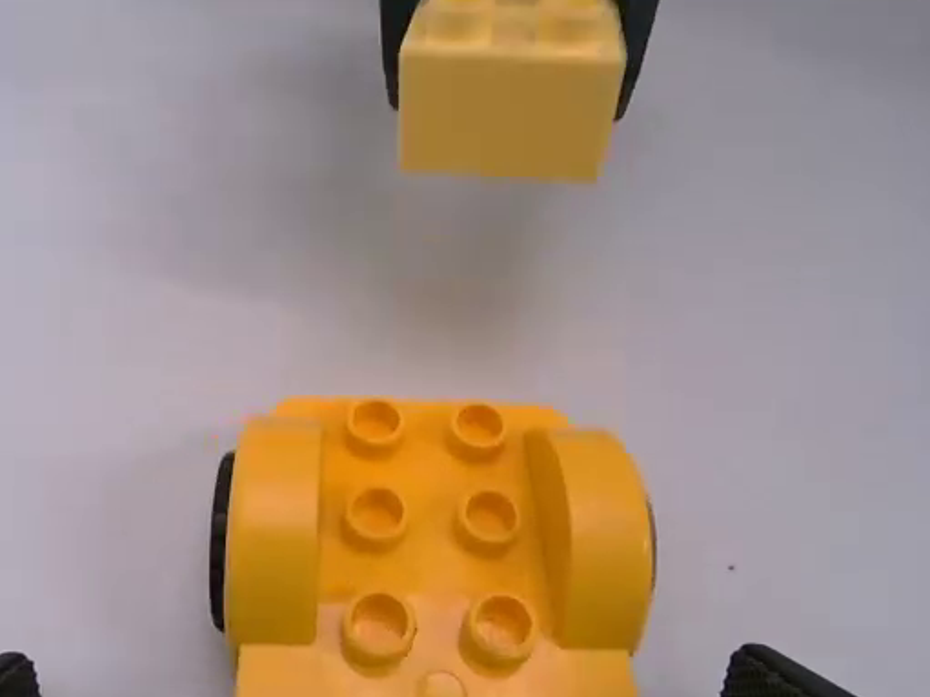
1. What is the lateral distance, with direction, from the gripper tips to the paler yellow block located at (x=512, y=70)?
Roughly 1.9 cm right for the paler yellow block located at (x=512, y=70).
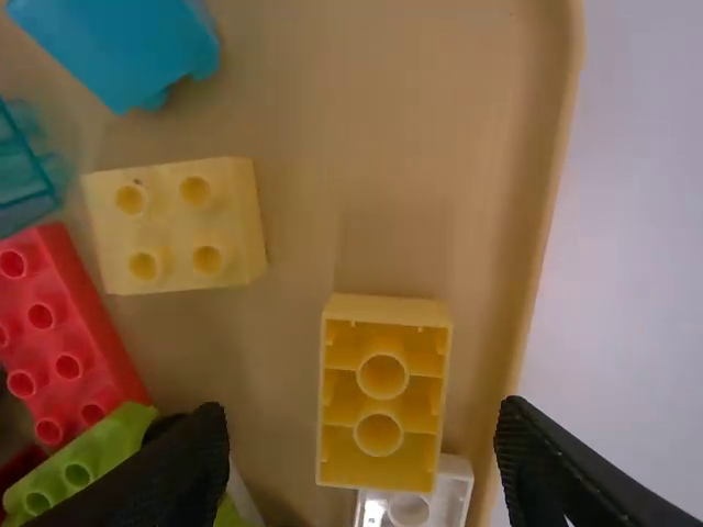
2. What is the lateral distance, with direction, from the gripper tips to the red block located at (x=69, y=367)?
Roughly 8.6 cm left for the red block located at (x=69, y=367).
